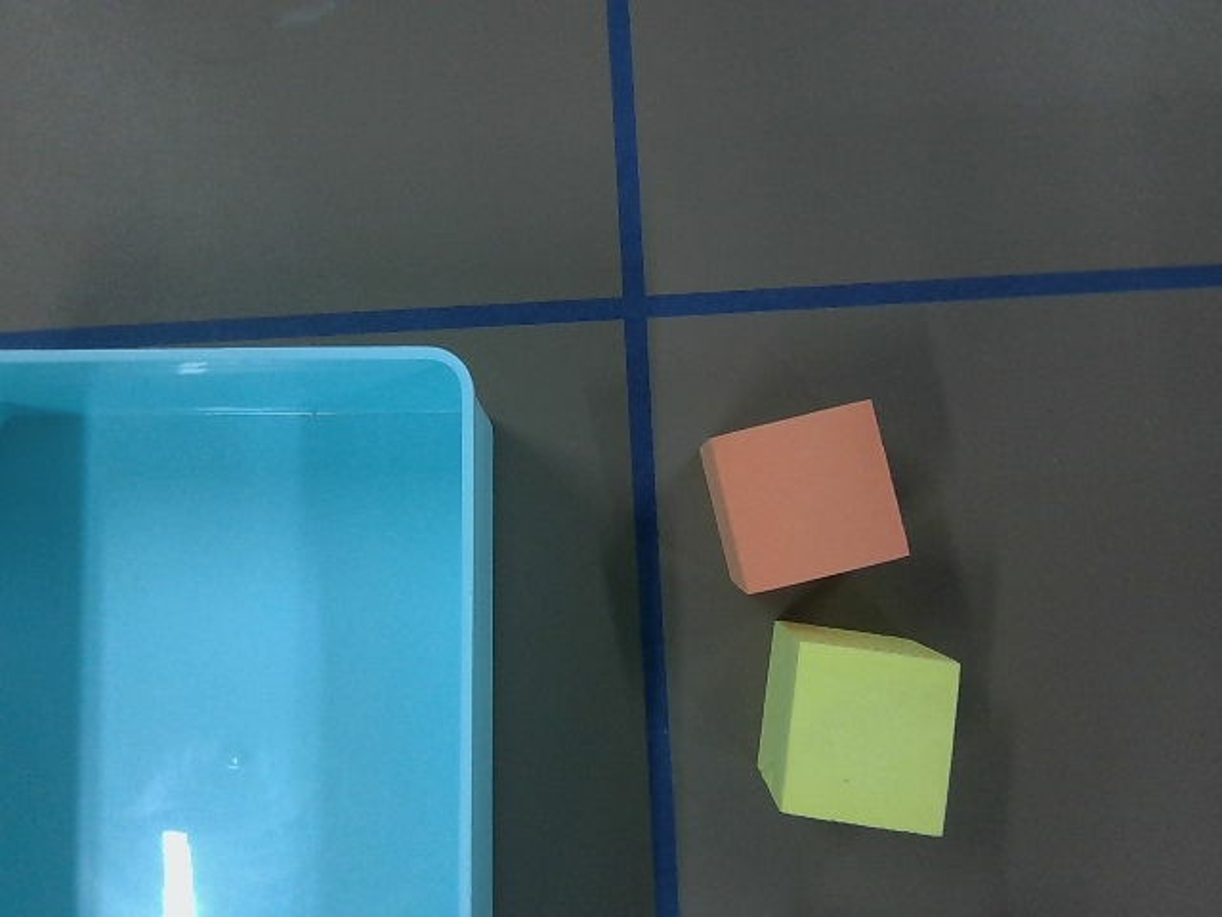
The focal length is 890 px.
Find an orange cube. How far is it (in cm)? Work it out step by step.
Pixel: (799, 486)
Endpoints: (784, 421), (822, 575)
Size in the image = √((822 - 784)² + (575 - 421)²) = 159 px
Actual size ≈ 5.9 cm
Depth = focal length × actual size / size in the image = 890 × 5.9 / 159 = 33.0 cm
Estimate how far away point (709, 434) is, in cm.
39.4
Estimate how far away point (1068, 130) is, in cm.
39.5
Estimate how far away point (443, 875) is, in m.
0.387
